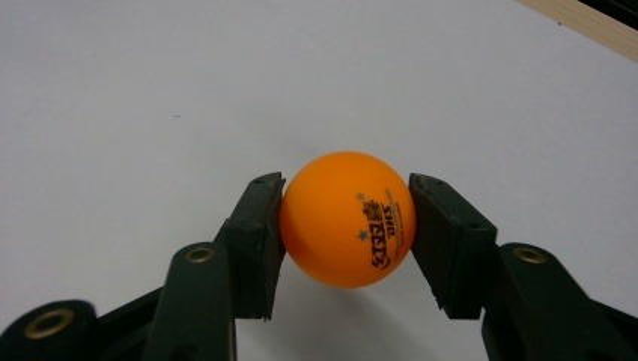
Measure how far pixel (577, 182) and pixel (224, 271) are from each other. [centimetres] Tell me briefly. Roughly 20.0 centimeters.
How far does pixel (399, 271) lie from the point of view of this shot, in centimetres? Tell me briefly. The camera is 14.7 centimeters from pixel (399, 271).
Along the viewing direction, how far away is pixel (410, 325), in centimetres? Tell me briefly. It's about 13.8 centimeters away.
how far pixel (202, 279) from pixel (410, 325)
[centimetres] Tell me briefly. I'd say 10.7 centimeters.
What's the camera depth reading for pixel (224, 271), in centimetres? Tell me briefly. Estimated at 6.2 centimeters.
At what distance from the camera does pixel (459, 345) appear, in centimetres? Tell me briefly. Its depth is about 13.6 centimeters.
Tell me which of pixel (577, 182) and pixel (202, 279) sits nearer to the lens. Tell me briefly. Looks like pixel (202, 279).
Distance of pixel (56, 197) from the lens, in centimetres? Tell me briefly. It's roughly 14.6 centimeters from the lens.
